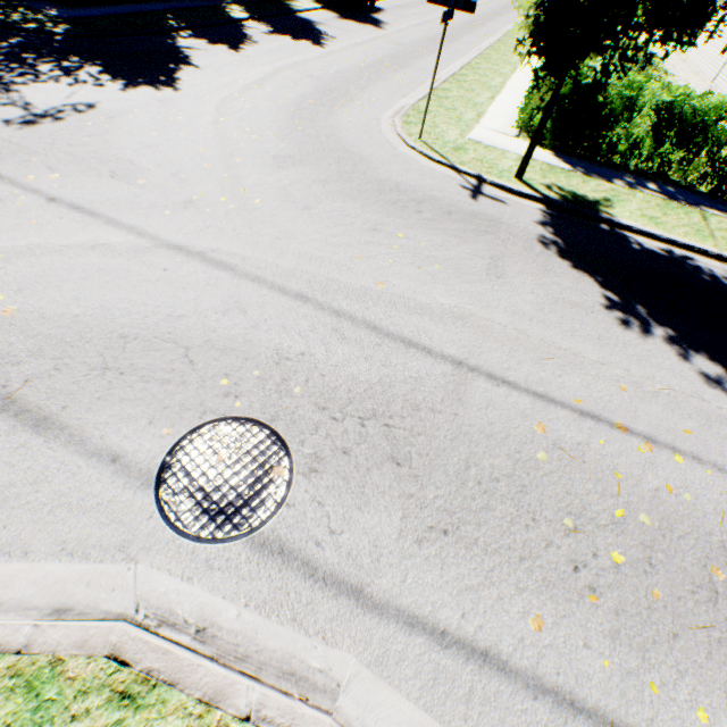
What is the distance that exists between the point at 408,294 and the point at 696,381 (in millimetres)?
3993

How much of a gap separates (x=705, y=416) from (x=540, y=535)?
9.86 ft

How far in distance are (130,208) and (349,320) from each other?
393 cm

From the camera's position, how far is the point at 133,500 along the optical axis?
2969mm

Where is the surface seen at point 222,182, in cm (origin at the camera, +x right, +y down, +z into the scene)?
(-249, -319, 640)

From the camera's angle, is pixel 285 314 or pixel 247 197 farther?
pixel 247 197

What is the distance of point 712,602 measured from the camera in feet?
10.1

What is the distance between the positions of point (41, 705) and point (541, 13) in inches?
392

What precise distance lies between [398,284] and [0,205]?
5.76 metres

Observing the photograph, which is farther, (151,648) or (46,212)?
(46,212)

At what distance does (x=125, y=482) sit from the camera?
3.05 metres

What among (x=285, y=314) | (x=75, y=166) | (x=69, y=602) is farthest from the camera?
(x=75, y=166)

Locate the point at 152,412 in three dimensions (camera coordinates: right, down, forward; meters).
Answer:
(-2.01, 0.47, 3.47)

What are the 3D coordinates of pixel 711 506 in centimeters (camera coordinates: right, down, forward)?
(352, 144, 367)

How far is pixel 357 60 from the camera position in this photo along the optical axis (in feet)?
43.7

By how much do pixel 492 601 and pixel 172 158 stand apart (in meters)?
8.21

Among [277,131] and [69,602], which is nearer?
[69,602]

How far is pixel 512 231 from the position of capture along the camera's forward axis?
6.79 meters

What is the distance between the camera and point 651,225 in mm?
7520

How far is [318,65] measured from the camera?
1220 cm

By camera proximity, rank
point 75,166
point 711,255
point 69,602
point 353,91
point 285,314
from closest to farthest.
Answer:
1. point 69,602
2. point 285,314
3. point 75,166
4. point 711,255
5. point 353,91

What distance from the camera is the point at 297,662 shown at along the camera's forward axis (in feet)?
8.18

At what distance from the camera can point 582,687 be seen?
2.60 metres
